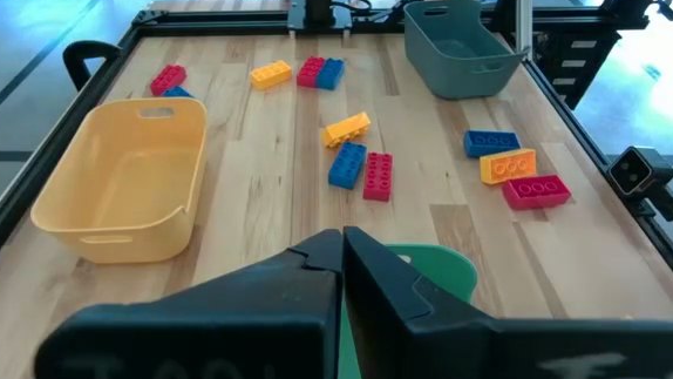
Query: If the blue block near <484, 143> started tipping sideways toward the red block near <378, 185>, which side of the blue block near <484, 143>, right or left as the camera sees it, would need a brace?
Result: Left.
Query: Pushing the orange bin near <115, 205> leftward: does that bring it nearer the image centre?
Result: No.
